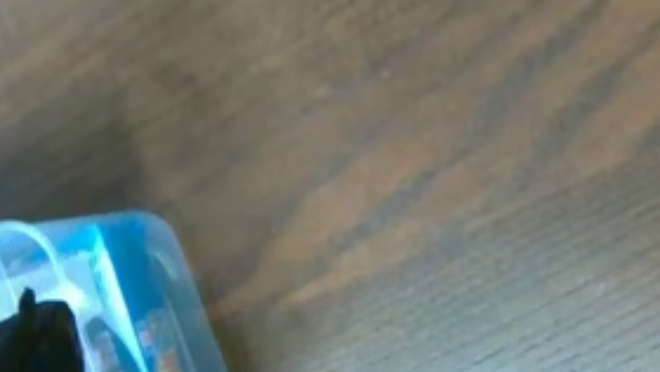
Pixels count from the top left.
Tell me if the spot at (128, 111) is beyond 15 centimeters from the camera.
yes
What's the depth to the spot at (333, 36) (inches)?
10.7
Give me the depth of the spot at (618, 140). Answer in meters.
0.236
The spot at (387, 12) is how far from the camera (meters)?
0.262
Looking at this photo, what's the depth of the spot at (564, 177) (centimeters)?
24.4
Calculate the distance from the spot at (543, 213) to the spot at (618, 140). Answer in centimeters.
3.5
